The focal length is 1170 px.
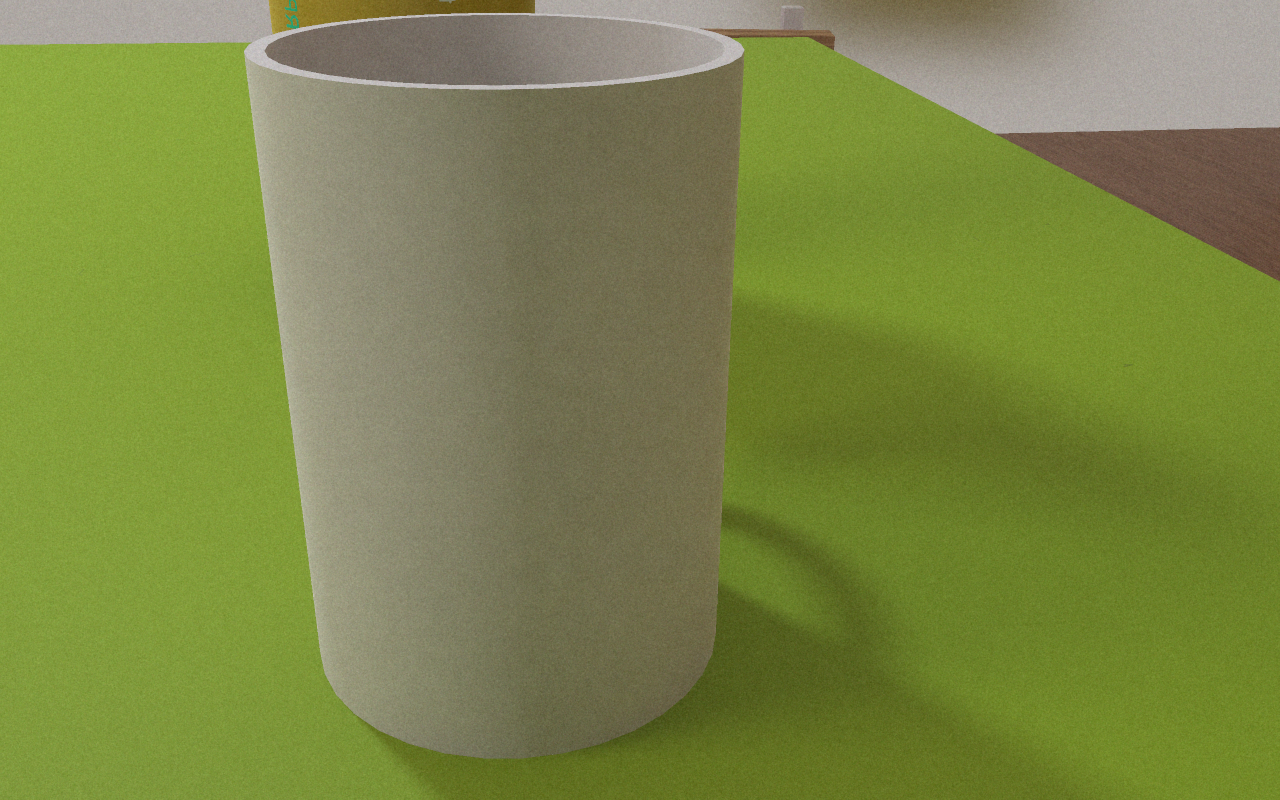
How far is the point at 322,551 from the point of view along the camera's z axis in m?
0.201

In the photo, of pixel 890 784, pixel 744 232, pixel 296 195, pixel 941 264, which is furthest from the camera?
pixel 744 232

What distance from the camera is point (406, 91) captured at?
0.506 feet

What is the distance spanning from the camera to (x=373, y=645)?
19.9 centimetres

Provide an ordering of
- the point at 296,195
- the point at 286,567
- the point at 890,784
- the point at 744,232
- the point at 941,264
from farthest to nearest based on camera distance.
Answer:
the point at 744,232 → the point at 941,264 → the point at 286,567 → the point at 890,784 → the point at 296,195

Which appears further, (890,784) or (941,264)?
(941,264)

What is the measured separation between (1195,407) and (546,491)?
0.231m

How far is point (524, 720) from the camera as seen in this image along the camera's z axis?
7.81 inches

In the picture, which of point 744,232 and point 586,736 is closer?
point 586,736

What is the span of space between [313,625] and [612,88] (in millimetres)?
132

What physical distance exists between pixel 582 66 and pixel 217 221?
309 millimetres

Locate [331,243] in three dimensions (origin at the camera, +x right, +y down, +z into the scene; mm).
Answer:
(-45, -23, 169)

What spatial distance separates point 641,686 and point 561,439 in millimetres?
54

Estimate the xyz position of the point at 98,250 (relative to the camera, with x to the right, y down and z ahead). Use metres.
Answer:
(-0.208, -0.057, 0.449)

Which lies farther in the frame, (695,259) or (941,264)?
(941,264)

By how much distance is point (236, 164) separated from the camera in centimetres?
57.2

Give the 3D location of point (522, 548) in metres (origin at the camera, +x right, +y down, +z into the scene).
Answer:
(-0.018, 0.023, 0.184)

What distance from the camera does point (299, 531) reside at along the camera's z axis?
0.267m

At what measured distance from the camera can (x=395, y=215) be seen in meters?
0.162

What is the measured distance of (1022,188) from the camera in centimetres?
55.0

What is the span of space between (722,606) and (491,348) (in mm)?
97

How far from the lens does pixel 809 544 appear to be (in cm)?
26.5

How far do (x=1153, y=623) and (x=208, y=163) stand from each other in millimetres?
487
